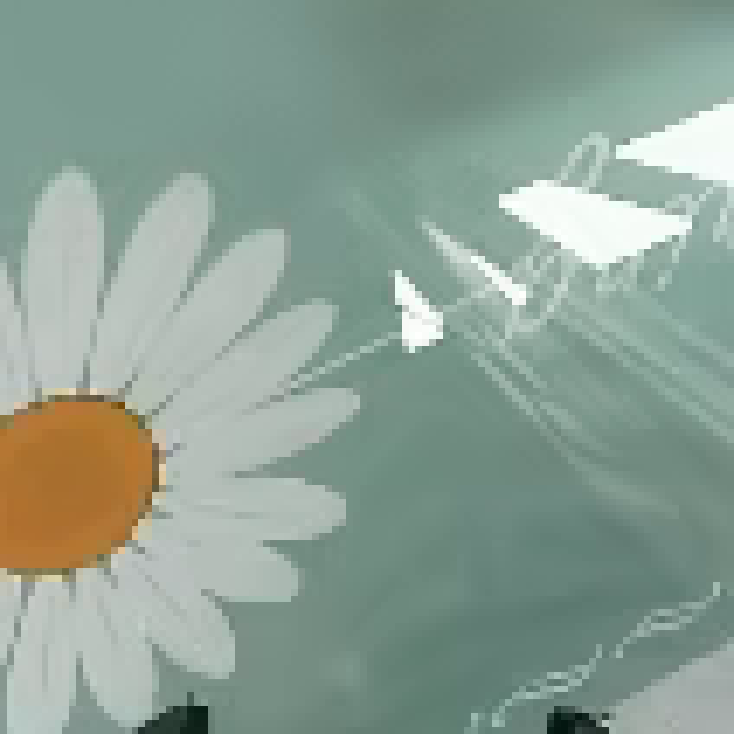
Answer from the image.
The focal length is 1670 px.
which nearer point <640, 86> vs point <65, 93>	point <65, 93>
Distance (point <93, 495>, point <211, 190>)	0.061 m
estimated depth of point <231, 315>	0.309 m
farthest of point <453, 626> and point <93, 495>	point <453, 626>
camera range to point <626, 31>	0.325 m
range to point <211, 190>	0.296 m
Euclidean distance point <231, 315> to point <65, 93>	0.053 m
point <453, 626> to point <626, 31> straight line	0.135 m
